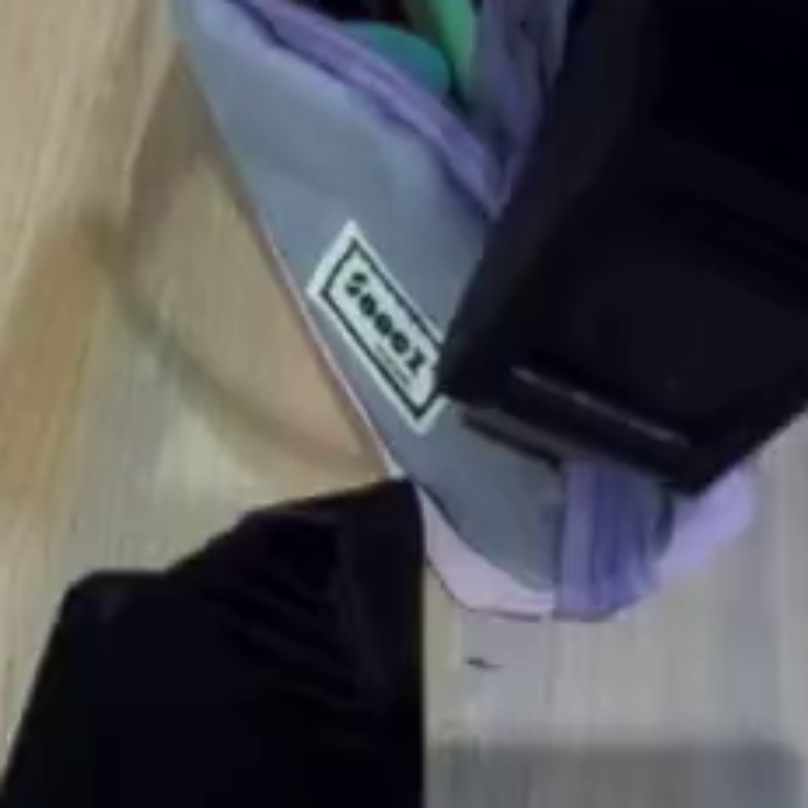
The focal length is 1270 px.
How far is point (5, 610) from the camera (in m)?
0.28
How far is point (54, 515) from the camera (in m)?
0.28
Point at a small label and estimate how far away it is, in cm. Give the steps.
Pixel: (362, 295)
Edges: (325, 253), (440, 403)
Size in the image = sqrt((440 - 325)**2 + (403 - 253)**2) = 189 px
Real size ~ 3.9 cm
Distance = focal length * real size / size in the image = 1270 * 3.9 / 189 = 26.2 cm
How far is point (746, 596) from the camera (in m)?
0.28
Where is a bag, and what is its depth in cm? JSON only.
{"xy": [369, 169], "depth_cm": 23.2}
